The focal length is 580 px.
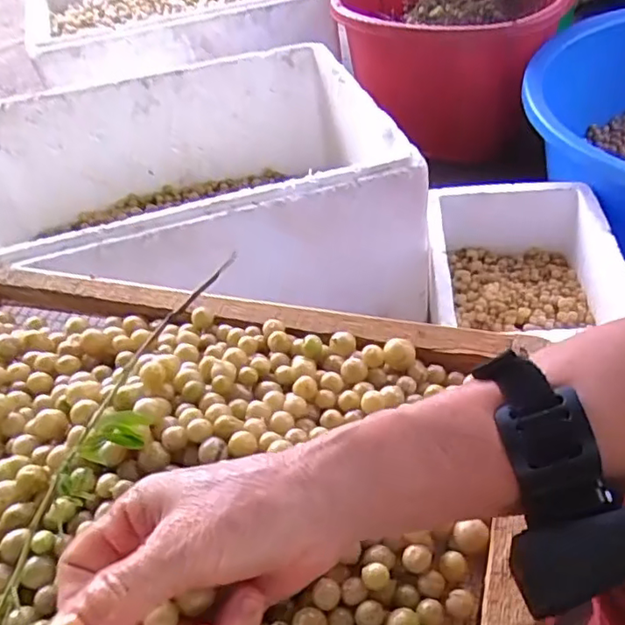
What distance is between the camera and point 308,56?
3.407ft

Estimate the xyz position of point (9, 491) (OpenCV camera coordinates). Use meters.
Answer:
(-0.165, 0.100, 0.336)

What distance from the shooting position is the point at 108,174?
1110 millimetres

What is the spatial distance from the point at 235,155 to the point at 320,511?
3.248 ft

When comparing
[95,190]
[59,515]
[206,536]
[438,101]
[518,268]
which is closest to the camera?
[206,536]

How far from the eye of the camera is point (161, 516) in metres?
0.231

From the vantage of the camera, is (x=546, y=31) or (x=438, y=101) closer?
(x=546, y=31)

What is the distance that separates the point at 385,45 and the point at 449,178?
30.3 cm

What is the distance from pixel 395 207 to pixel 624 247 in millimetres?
334

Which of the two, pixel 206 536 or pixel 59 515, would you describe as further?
pixel 59 515

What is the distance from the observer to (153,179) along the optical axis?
3.715 feet

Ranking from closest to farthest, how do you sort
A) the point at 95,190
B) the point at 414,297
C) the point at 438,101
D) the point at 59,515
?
the point at 59,515, the point at 414,297, the point at 95,190, the point at 438,101

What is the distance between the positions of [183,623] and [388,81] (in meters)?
1.259

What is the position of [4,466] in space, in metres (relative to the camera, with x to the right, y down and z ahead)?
(-0.176, 0.091, 0.356)

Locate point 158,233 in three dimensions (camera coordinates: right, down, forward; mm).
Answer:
(-169, -86, 694)

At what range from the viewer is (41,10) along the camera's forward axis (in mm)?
1511

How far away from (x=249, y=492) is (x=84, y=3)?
5.169 feet

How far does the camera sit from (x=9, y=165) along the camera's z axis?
1.048 meters

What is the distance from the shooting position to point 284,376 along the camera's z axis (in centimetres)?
40.1

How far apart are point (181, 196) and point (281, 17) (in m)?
0.469

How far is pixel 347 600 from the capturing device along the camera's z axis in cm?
29.3

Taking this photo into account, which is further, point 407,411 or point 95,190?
point 95,190

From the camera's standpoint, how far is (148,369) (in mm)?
383
